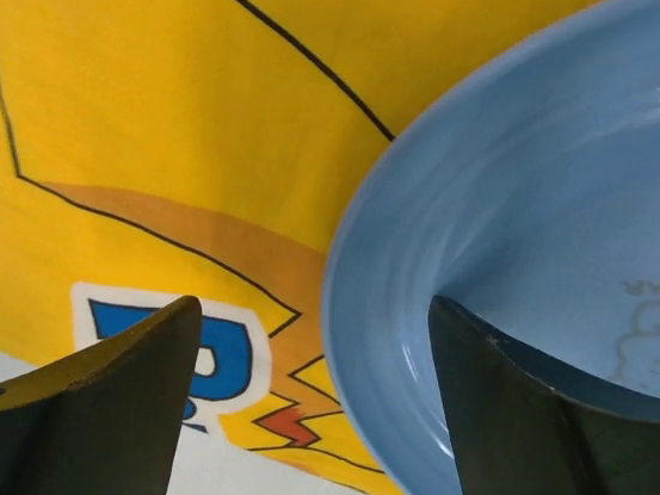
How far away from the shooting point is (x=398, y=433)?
162mm

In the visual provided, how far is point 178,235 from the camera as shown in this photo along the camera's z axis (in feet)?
0.503

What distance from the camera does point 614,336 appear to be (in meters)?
0.139

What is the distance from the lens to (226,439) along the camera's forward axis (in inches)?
8.53

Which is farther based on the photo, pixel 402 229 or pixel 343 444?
pixel 343 444

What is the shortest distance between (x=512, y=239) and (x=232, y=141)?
0.083 m

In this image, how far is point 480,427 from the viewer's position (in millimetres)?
104

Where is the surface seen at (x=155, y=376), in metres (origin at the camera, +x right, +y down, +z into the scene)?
(-0.040, 0.030, 0.107)

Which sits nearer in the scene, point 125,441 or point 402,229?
point 125,441

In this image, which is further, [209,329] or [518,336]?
[209,329]

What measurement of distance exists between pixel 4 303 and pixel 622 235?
0.731ft

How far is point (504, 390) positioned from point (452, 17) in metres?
0.081

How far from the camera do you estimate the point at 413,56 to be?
0.110 metres

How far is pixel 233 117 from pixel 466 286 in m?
0.083

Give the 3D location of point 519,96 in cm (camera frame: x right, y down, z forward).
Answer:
(4.4, -3.5, 10.8)

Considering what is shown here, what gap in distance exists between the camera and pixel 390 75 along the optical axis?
0.113 m

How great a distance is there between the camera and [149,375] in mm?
103
